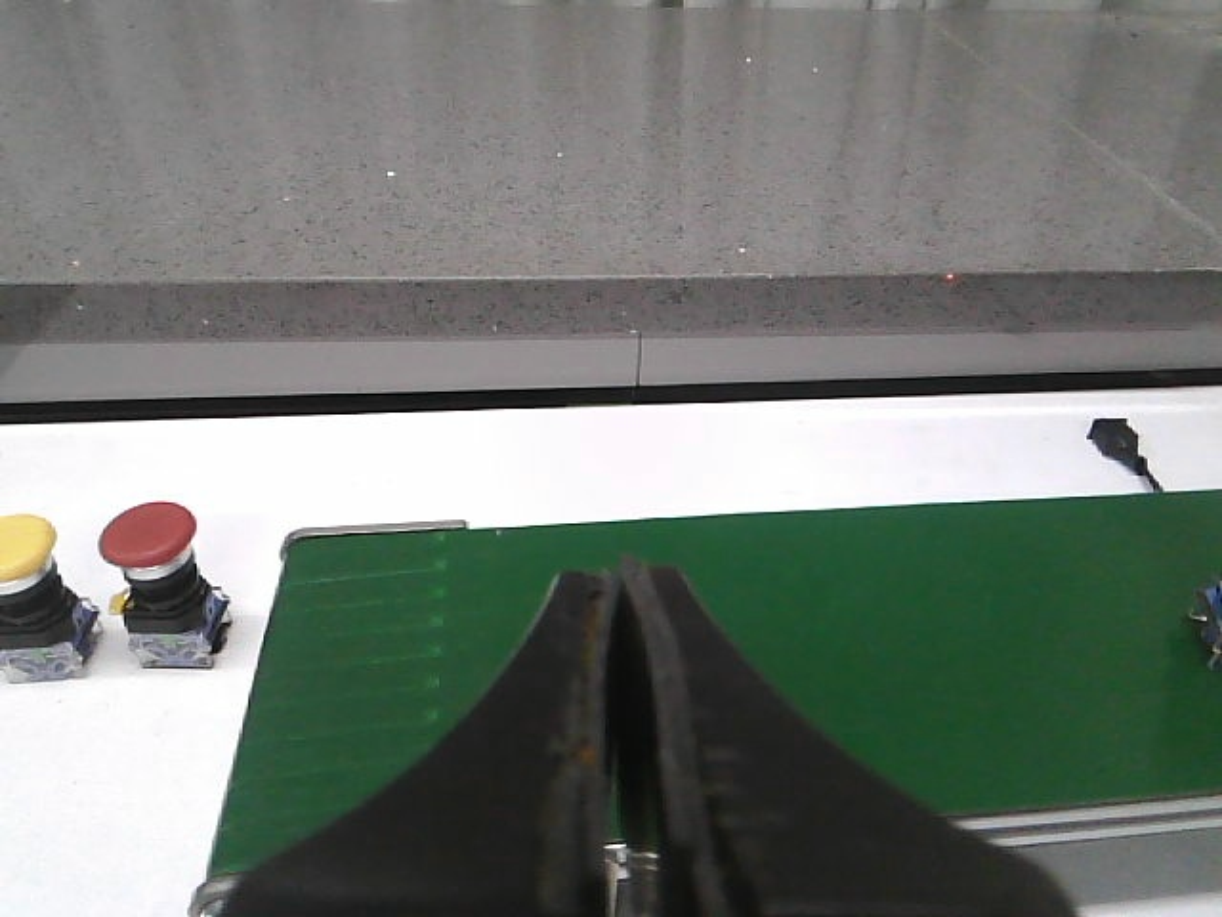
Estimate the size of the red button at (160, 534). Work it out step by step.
Physical span ~ 3.7 cm
Endpoints: (102, 534), (193, 534)
Apparent span = 193 - 102 = 91 px
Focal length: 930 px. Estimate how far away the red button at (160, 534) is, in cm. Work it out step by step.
Distance from the camera = focal length * physical span / apparent span = 930 * 3.7 / 91 = 37.8 cm
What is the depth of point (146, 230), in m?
0.576
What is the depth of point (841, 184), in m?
0.655
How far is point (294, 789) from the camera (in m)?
0.314
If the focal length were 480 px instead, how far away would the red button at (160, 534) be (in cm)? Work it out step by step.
Distance from the camera = focal length * physical span / apparent span = 480 * 3.7 / 91 = 19.5 cm
